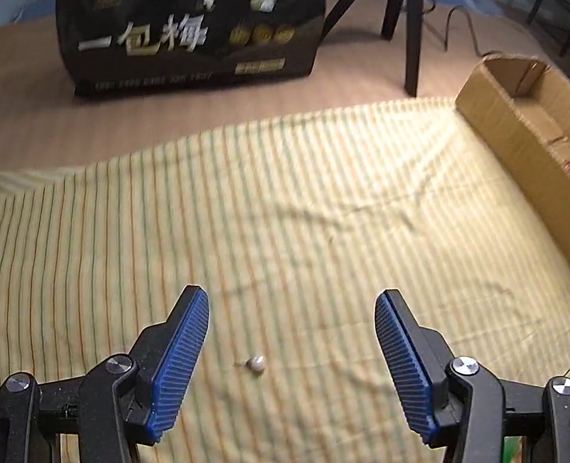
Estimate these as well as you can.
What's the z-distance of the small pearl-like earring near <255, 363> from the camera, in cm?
19.4 cm
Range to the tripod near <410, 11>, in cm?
28.8 cm
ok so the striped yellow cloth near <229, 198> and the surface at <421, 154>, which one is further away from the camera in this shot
the surface at <421, 154>
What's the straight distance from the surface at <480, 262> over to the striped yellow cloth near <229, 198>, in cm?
19.3 cm
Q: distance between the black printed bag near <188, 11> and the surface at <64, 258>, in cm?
21.4 cm
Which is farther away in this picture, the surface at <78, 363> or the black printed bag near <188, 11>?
the black printed bag near <188, 11>
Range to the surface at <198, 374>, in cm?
18.8 cm
